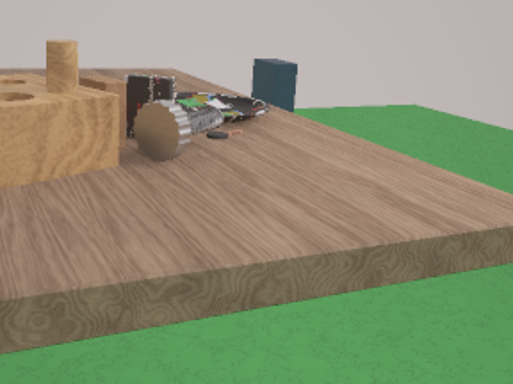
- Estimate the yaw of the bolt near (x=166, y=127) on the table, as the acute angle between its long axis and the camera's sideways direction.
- 59°
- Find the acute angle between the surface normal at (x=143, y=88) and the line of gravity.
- 89°
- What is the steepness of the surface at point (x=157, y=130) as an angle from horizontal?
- 90°
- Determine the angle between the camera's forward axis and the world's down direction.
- 72°
